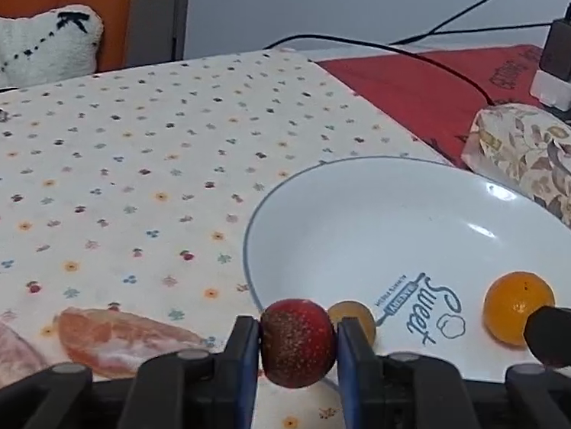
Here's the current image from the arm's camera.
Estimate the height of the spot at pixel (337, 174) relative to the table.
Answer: 1.4 in
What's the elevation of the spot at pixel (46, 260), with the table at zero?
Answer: 0.0 in
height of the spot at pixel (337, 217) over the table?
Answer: 0.8 in
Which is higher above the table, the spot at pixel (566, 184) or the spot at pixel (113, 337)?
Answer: the spot at pixel (566, 184)
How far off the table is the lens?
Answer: 8.5 in
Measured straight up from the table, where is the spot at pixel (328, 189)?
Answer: 1.2 in
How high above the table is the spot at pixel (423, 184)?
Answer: 1.2 in
